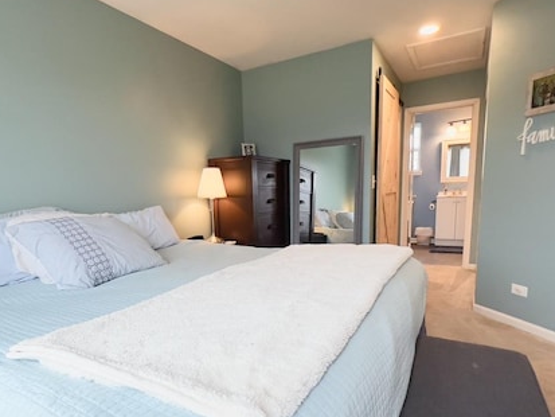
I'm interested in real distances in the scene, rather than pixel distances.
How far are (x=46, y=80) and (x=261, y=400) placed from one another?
7.96ft

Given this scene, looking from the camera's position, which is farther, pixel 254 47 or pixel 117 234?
pixel 254 47

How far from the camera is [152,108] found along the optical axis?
2936 millimetres

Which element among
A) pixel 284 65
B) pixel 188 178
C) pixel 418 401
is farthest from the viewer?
pixel 284 65

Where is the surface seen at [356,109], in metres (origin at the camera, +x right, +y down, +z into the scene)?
(0.75, -0.93, 3.55)

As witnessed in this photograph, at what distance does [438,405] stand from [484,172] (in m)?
2.53

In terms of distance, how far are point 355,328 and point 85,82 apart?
2448 mm

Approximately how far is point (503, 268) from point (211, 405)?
2.95 m

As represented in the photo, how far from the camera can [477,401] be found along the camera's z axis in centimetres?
102

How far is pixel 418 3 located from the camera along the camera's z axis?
290cm

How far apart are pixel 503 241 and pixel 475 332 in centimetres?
79

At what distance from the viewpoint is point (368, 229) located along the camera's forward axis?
11.8ft

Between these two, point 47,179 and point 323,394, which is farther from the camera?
point 47,179

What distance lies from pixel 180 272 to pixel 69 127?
4.65ft

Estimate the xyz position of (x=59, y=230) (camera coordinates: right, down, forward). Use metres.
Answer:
(-1.01, 0.11, 1.54)

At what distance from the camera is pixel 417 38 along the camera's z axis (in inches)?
140

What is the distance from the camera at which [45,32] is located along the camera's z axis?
2.21 m

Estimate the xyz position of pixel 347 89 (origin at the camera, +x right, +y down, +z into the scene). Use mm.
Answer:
(666, -1135, 3588)

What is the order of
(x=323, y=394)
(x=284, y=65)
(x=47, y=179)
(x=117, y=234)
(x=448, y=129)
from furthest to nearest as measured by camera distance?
(x=448, y=129)
(x=284, y=65)
(x=47, y=179)
(x=117, y=234)
(x=323, y=394)

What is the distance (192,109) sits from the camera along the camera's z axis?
11.1 ft

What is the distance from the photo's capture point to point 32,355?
74cm

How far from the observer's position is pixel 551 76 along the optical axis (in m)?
2.52

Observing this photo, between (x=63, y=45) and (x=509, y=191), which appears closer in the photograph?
(x=63, y=45)
